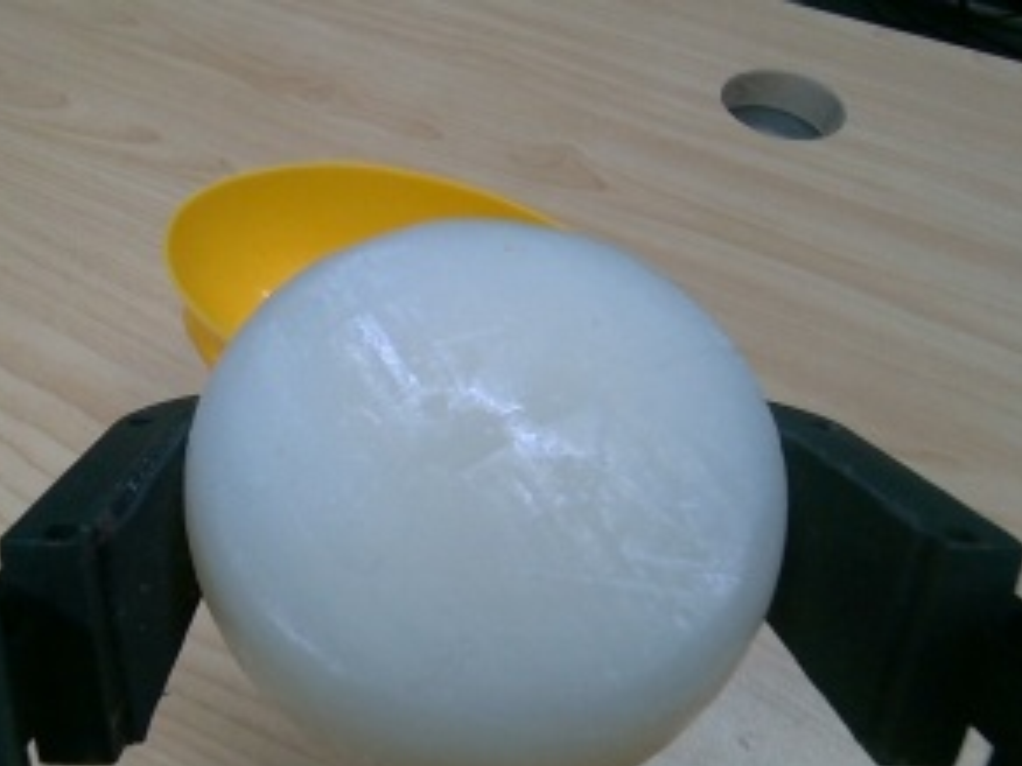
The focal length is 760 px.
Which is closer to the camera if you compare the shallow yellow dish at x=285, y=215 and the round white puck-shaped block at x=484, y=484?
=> The round white puck-shaped block
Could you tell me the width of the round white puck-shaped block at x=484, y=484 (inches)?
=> 2 inches
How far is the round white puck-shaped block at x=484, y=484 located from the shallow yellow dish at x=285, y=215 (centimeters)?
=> 15 centimeters
